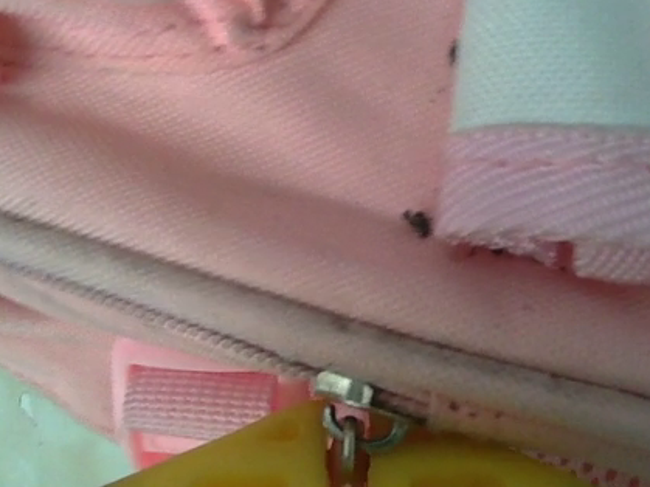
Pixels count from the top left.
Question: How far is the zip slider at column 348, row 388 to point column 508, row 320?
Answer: Straight line: 2.2 centimetres.

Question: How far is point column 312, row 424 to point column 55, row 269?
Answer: Straight line: 4.1 centimetres.

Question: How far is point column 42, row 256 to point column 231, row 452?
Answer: Straight line: 3.6 centimetres.

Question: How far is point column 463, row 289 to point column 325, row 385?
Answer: Straight line: 2.1 centimetres.

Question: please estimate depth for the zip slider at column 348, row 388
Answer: It's roughly 7.8 centimetres from the lens.

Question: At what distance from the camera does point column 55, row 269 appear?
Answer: Its depth is about 8.3 centimetres.

